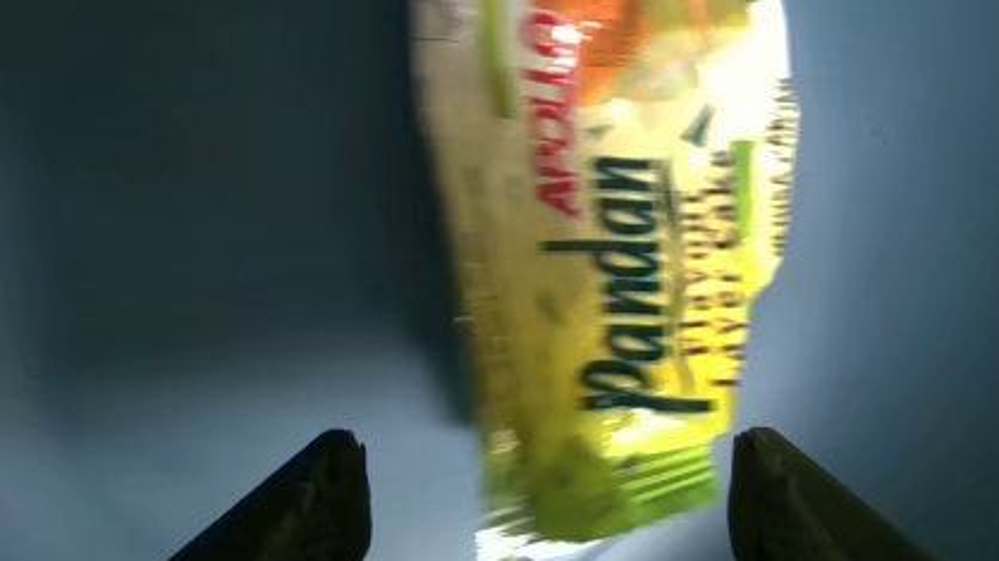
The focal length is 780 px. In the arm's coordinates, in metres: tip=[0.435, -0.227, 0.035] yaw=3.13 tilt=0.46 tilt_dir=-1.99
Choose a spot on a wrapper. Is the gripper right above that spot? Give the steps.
Wrapper: pixel (613, 111)
Spot straight below the gripper: (513, 426)
Gap right in the image ≈ 0.016 m
Gap up in the image ≈ 0.045 m
Image right, in the arm's axes = (cos(yaw), sin(yaw)) = (cos(3.13), sin(3.13)) = (-1.000, 0.012)
Image up, in the arm's axes = (-sin(yaw), cos(yaw)) = (-0.012, -1.000)
Move = gap right × image right + gap up × image up = 0.016 × (-1.000, 0.012) + 0.045 × (-0.012, -1.000) = (-0.017, -0.045) m
Goal = tip + move = (0.435, -0.227) + (-0.017, -0.045) = (0.418, -0.272) m
Distance to move = √((-0.017)² + (-0.045)²) = 0.048 m
Lined up (within 0.02 m)? 0.048 ≥ 0.02, so no
